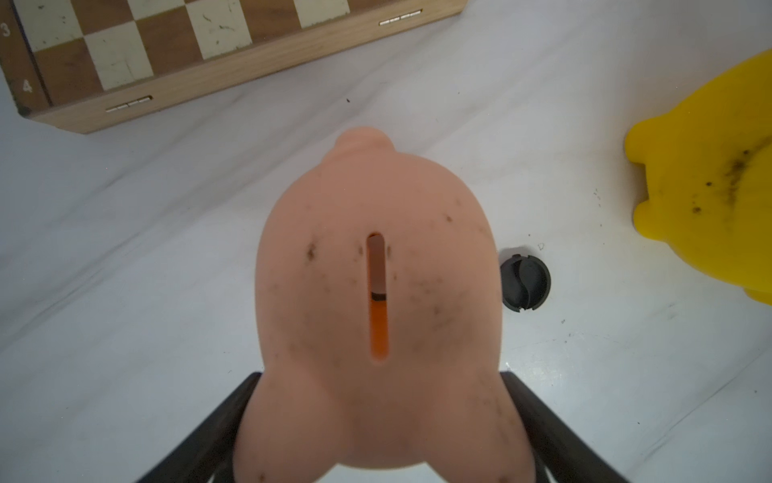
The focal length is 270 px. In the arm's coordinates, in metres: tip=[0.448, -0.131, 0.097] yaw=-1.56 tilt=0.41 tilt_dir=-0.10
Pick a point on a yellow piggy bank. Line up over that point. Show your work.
Yellow piggy bank: at (703, 148)
Going straight down, the gripper lands at: (382, 388)
Gap right in the image ≈ 0.155 m
Gap up in the image ≈ 0.087 m
Image right, in the arm's axes = (cos(yaw), sin(yaw)) = (cos(-1.56), sin(-1.56)) = (0.011, -1.000)
Image up, in the arm's axes = (-sin(yaw), cos(yaw)) = (1.000, 0.011)
Move = gap right × image right + gap up × image up = 0.155 × (0.011, -1.000) + 0.087 × (1.000, 0.011) = (0.089, -0.154) m
Goal = tip + move = (0.448, -0.131) + (0.089, -0.154) = (0.537, -0.285) m
Distance to move = √(0.089² + (-0.154)²) = 0.178 m
Lined up before the move (within 0.02 m)? 0.178 ≥ 0.02, so no
